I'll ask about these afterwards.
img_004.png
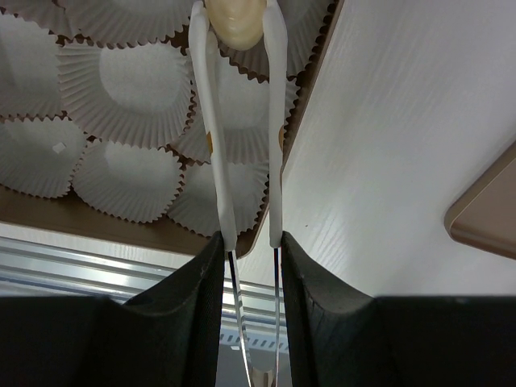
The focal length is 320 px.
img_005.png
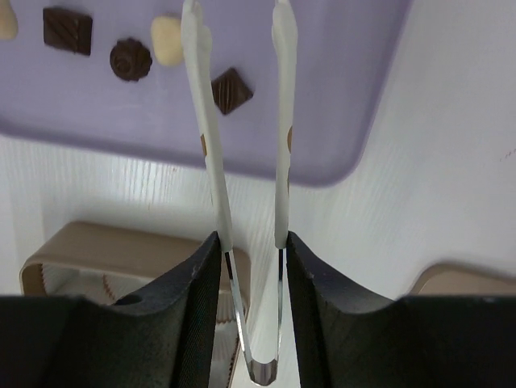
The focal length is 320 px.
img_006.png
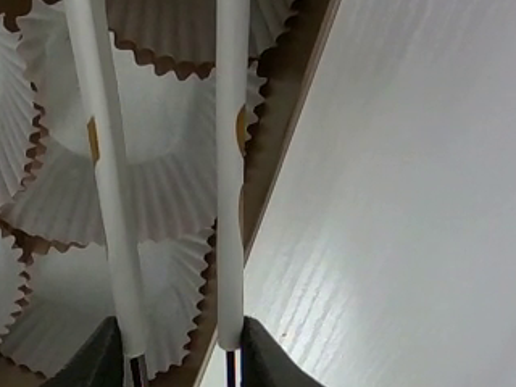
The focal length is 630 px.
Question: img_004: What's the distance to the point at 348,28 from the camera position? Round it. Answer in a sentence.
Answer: The depth at the point at 348,28 is 7 inches.

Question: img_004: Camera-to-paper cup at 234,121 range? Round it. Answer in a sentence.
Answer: Relative to the camera, the paper cup at 234,121 sits at a depth of 8 inches.

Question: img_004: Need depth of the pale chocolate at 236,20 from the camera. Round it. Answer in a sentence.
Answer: The camera is separated from the pale chocolate at 236,20 by 5 inches.

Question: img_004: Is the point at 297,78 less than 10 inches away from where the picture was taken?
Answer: yep

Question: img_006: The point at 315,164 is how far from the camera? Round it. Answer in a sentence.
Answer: In camera coordinates, the point at 315,164 has a depth of 8 inches.

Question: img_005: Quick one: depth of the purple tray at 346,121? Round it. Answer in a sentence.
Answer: Along the camera's viewing axis, the purple tray at 346,121 is 10 inches out.

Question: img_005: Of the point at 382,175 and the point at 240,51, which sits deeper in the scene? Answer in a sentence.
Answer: Of the point at 382,175 and the point at 240,51, the more remote from the camera is the point at 382,175.

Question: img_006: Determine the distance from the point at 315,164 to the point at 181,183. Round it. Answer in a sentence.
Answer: Measured point to point, the point at 315,164 and the point at 181,183 are 2 inches apart.

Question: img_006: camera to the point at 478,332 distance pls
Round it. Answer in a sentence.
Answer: The image puts the point at 478,332 at a depth of 11 inches.

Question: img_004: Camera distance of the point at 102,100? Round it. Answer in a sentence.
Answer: Along the camera's viewing axis, the point at 102,100 is 7 inches out.

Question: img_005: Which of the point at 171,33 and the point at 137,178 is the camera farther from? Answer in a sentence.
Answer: Of the two, the point at 171,33 and the point at 137,178, the farther is the point at 137,178.

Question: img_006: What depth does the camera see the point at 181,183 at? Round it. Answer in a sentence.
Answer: Relative to the camera, the point at 181,183 sits at a depth of 7 inches.

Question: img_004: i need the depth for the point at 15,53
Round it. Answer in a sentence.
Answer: The distance between the lens and the point at 15,53 is 7 inches.

